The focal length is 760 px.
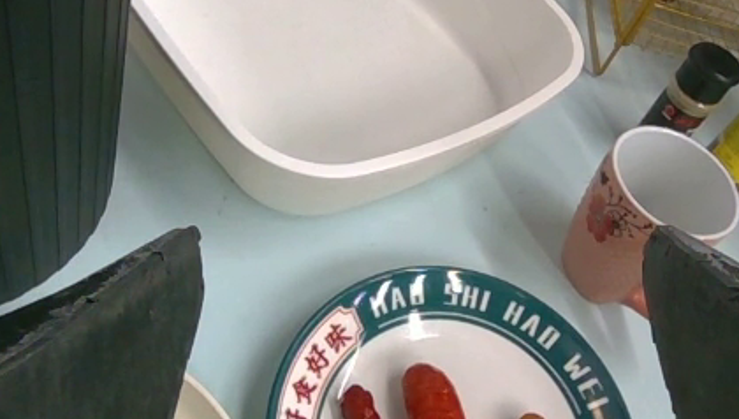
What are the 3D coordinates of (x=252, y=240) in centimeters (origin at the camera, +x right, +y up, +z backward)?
(-6.8, -1.7, -46.2)

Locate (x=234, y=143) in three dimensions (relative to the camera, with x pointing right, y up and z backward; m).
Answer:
(-0.070, 0.036, -0.407)

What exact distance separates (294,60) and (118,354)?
45.8cm

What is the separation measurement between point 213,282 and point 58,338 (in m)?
0.347

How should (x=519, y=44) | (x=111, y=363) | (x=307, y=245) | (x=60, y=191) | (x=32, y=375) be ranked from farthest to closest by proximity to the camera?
(x=519, y=44) → (x=307, y=245) → (x=60, y=191) → (x=111, y=363) → (x=32, y=375)

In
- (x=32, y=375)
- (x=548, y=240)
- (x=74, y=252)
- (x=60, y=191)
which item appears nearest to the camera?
(x=32, y=375)

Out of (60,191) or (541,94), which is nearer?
(60,191)

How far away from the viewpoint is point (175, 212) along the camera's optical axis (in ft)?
1.512

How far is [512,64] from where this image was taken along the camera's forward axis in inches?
22.30

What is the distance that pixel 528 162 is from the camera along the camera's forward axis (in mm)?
550

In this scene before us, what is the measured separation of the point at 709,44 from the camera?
1.671 feet

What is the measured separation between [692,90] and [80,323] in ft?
1.622

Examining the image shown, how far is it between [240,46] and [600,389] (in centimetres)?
33.6

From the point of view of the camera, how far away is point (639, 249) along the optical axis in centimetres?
42.5

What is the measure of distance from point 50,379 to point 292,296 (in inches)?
13.86

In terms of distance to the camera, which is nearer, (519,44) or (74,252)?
(74,252)

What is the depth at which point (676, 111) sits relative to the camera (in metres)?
0.527

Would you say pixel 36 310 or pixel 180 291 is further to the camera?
pixel 180 291

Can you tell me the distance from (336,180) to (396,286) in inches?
2.97

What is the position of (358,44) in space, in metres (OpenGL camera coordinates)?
(-0.008, 0.127, -0.578)

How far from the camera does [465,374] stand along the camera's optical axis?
0.433 meters

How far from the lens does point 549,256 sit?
505 millimetres

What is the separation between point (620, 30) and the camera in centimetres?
62.4
